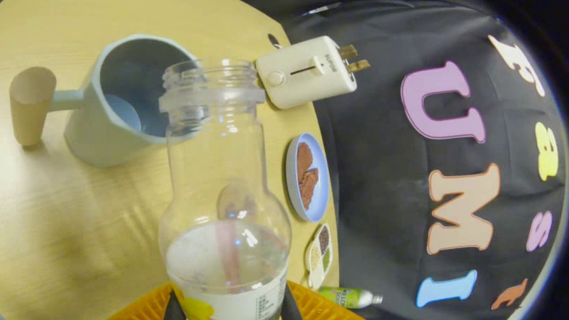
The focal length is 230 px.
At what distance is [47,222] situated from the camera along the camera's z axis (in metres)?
0.109

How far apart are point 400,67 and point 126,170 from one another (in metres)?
0.909

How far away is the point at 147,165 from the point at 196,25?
31.8cm

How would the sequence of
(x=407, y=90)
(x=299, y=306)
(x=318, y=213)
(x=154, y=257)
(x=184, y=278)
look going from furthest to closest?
(x=407, y=90) → (x=318, y=213) → (x=154, y=257) → (x=299, y=306) → (x=184, y=278)

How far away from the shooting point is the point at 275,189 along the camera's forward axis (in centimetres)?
42.1

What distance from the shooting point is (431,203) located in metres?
0.702

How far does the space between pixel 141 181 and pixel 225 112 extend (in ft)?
0.586

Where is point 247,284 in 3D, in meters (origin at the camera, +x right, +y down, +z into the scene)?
(-0.014, 0.060, 0.083)

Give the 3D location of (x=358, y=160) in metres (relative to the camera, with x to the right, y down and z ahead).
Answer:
(0.282, -0.004, 0.850)

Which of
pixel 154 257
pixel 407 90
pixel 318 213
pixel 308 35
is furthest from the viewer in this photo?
pixel 308 35

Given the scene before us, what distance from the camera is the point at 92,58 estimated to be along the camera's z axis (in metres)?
0.170

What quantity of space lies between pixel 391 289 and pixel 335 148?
2.300 feet

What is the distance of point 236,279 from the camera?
82 mm

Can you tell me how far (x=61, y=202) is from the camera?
12.7cm

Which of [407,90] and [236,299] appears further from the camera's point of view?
[407,90]

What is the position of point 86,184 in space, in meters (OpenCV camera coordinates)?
(-0.176, 0.018, 0.153)

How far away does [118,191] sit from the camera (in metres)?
0.180

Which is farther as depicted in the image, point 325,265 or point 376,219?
point 376,219

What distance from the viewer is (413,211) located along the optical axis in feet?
2.410

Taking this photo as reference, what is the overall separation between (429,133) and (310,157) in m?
0.501

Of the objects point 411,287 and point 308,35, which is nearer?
point 411,287

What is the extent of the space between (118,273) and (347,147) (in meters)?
0.841

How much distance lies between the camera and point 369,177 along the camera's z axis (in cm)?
82.8
